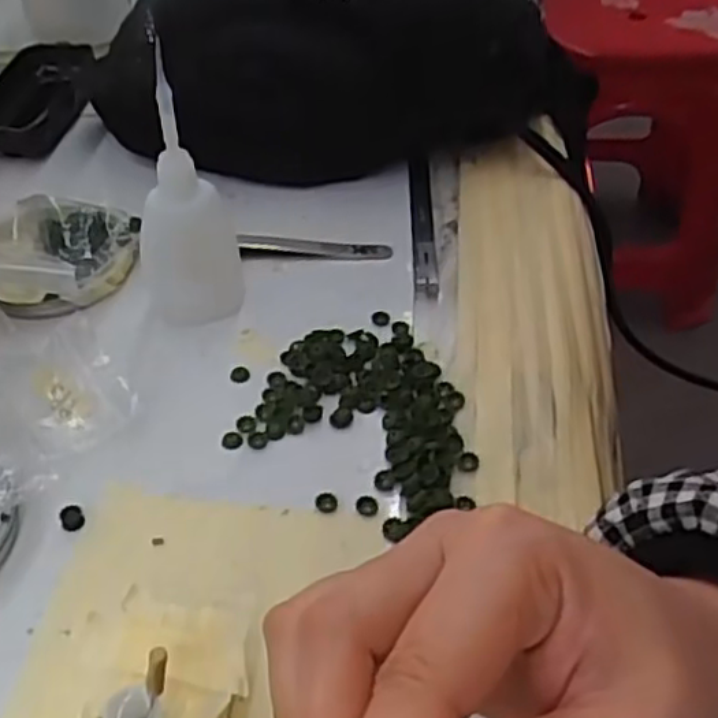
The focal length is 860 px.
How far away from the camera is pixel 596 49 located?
1.310 m

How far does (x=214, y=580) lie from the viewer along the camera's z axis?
302 mm

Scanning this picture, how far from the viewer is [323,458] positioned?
0.339 metres

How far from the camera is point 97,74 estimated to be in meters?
0.490

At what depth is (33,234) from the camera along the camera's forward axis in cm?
41.1

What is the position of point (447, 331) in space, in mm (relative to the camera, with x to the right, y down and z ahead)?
(39, -12, 387)

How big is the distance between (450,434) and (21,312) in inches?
8.22

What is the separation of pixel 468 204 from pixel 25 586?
0.284 meters

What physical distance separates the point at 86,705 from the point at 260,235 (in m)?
0.250

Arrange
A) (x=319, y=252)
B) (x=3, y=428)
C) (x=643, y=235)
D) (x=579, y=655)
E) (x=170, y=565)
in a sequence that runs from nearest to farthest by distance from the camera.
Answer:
(x=579, y=655)
(x=170, y=565)
(x=3, y=428)
(x=319, y=252)
(x=643, y=235)

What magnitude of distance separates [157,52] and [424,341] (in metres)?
0.164

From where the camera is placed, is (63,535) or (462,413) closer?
(63,535)

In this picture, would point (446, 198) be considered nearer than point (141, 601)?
No

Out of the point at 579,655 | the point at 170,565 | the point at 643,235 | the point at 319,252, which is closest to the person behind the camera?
the point at 579,655

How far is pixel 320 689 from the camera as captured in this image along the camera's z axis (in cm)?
17.8

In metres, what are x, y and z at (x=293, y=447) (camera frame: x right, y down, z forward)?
(-0.027, 0.035, 0.343)

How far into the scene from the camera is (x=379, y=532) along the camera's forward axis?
31.4cm

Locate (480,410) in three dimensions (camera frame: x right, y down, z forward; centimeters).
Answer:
(4.8, 2.1, 35.0)

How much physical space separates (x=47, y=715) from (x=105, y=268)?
20.5 centimetres

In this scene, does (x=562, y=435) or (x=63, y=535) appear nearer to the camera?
(x=63, y=535)

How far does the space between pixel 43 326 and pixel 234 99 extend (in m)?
0.150

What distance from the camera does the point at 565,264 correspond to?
0.418 m

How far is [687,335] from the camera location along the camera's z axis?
1549mm
